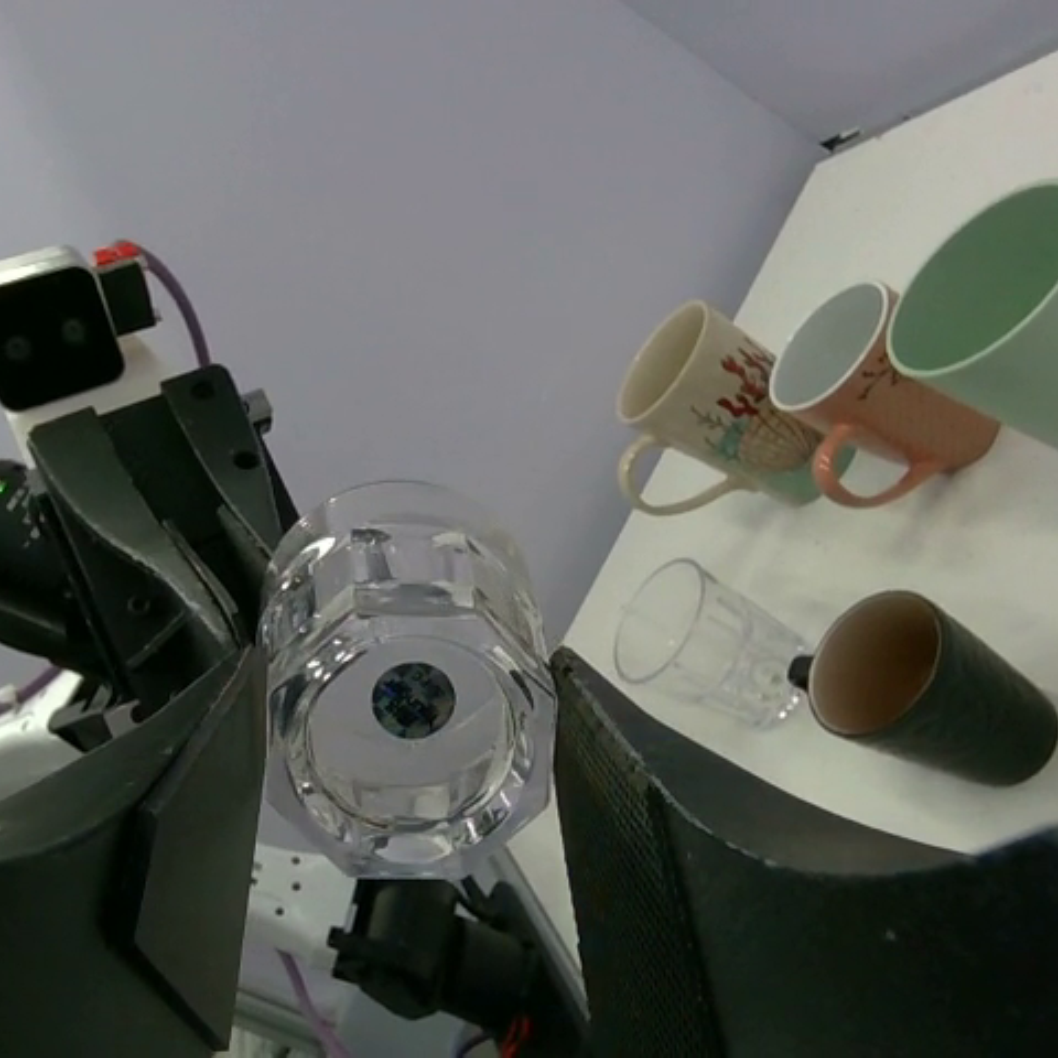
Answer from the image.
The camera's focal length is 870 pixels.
Grasp planning: width of the small dark brown mug at 898,682 (cm)? Number only. Answer: 5.7
Which has the lower depth value, the beige mug at 693,391 or the small dark brown mug at 898,682? Answer: small dark brown mug
